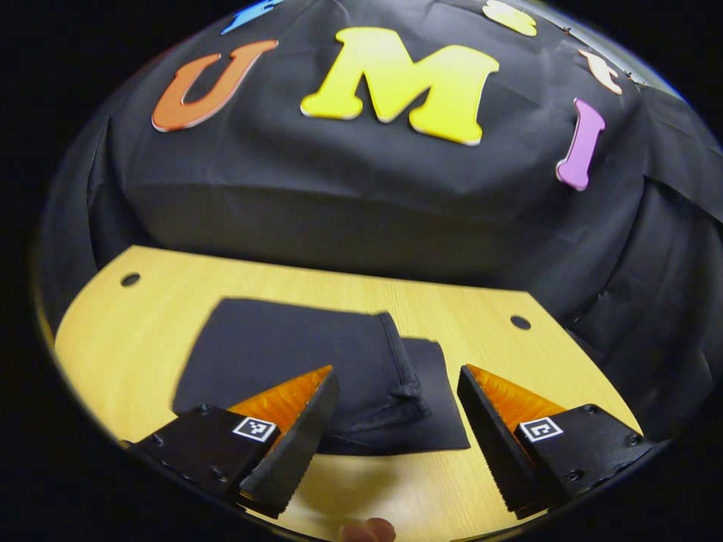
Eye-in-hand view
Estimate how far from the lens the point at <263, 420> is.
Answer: around 8.1 centimetres
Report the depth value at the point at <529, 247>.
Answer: around 49.2 centimetres
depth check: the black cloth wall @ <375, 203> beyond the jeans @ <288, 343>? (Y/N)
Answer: Y
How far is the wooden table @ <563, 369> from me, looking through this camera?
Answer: around 28.7 centimetres
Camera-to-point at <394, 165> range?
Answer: around 39.0 centimetres
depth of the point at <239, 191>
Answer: around 41.0 centimetres
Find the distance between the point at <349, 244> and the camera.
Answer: around 48.0 centimetres
